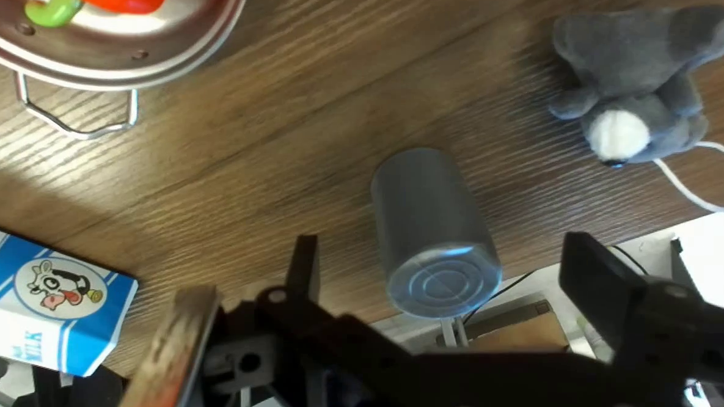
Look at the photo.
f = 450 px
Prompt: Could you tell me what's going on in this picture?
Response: A black gripper reaches toward a plain grey can on a wood-grain surface, with several other items around it.

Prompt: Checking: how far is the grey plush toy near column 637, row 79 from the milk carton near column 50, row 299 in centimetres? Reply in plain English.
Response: Somewhere around 26.1 cm.

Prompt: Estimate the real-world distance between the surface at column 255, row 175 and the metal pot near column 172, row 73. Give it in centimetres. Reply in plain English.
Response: My estimate is 6.3 cm.

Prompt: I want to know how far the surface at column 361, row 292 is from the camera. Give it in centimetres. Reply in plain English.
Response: The surface at column 361, row 292 sits about 26.0 cm away.

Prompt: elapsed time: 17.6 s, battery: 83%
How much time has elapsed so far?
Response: 17.6 seconds have elapsed.

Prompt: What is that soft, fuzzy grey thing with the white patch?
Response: It's a plush toy animal.

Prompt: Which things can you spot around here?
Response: Grey can, milk carton, metal pot, plush toy, black gripper.

